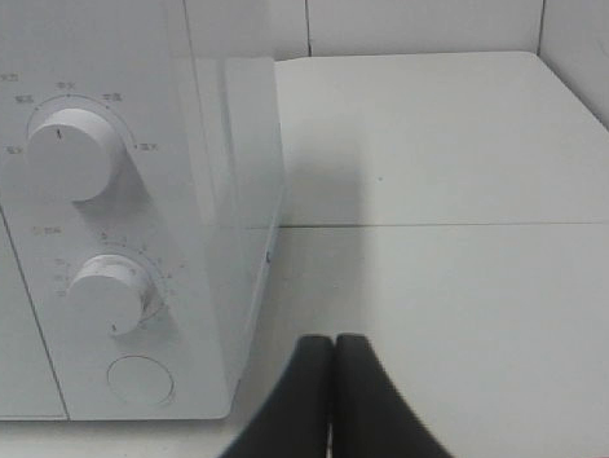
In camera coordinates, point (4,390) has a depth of 37 centimetres.
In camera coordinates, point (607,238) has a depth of 54 centimetres.
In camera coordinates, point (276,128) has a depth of 55 centimetres.
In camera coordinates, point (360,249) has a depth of 55 centimetres.
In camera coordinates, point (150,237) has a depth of 31 centimetres.
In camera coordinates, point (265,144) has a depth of 50 centimetres.
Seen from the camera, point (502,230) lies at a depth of 56 centimetres.
